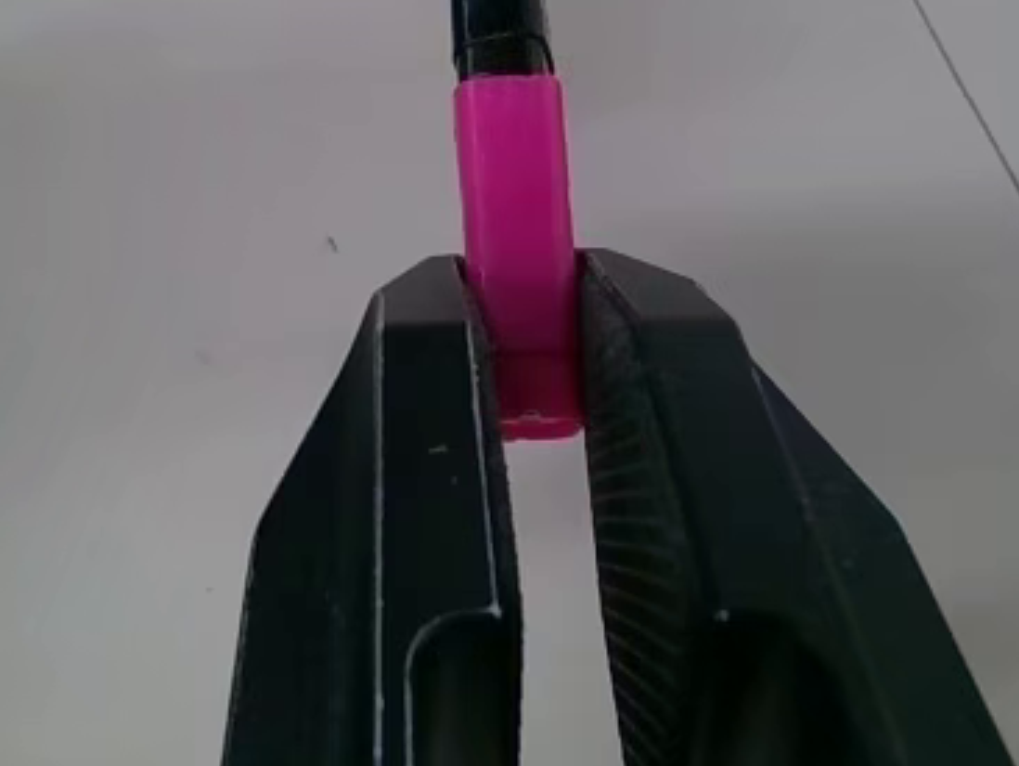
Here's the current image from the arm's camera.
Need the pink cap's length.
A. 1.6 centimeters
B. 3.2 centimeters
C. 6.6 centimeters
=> B.
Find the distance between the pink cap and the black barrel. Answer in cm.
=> 2.2 centimeters
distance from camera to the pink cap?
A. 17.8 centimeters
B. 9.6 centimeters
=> B.
